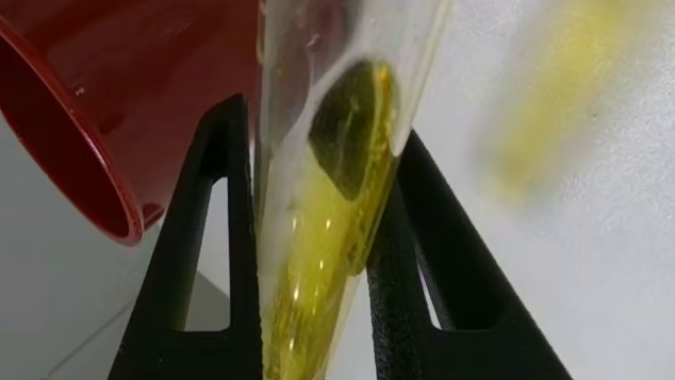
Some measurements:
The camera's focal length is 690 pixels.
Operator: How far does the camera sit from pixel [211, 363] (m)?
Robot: around 0.077 metres
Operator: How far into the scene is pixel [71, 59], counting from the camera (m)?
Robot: around 0.152 metres
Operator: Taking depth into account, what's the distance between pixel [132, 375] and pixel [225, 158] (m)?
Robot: around 0.047 metres
